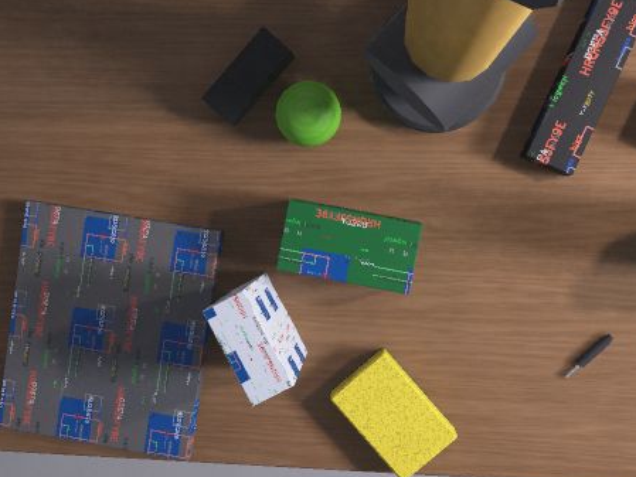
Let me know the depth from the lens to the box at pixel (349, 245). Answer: about 0.763 m
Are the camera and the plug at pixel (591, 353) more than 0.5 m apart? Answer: yes
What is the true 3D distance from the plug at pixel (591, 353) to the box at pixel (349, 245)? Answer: about 0.264 m
